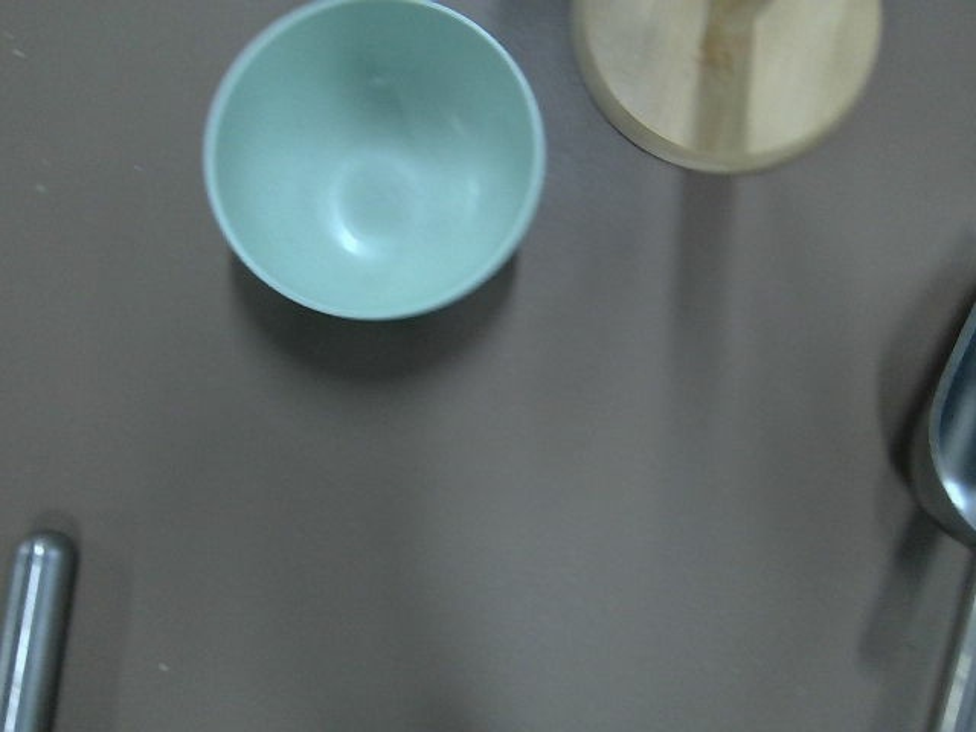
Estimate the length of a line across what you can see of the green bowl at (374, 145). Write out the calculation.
Actual size ≈ 13.5 cm
Edges: (203, 159), (543, 159)
Size in pixels = 543 - 203 = 340 px
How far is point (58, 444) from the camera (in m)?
0.327
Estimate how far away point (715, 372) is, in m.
0.336
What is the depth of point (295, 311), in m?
0.333
